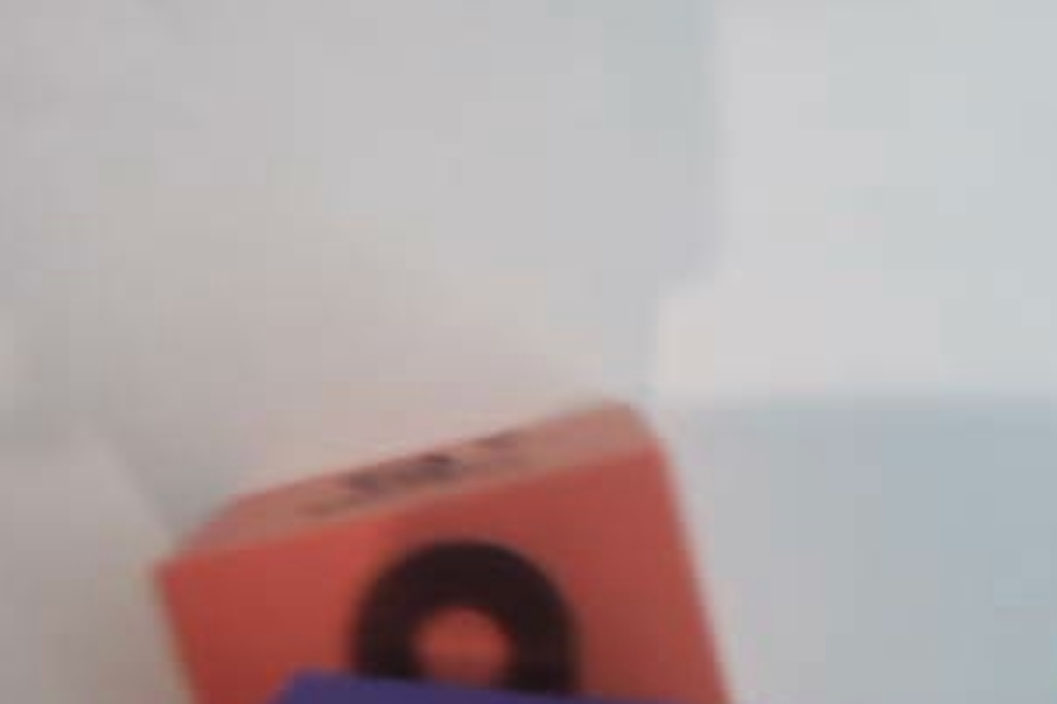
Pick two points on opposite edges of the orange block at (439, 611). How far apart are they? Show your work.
Real size: about 4.8 cm
Endpoints: (189, 675), (688, 549)
Size in the image = sqrt((688 - 189)^2 + (675 - 549)^2) = 515 px
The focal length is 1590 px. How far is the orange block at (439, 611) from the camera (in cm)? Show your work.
Depth = focal length * real size / size in the image = 1590 * 4.8 / 515 = 14.8 cm
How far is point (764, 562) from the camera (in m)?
0.20
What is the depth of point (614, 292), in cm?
19.7
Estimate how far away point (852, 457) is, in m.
0.20
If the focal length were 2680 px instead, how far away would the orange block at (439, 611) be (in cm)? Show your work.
Depth = focal length * real size / size in the image = 2680 * 4.8 / 515 = 25.0 cm
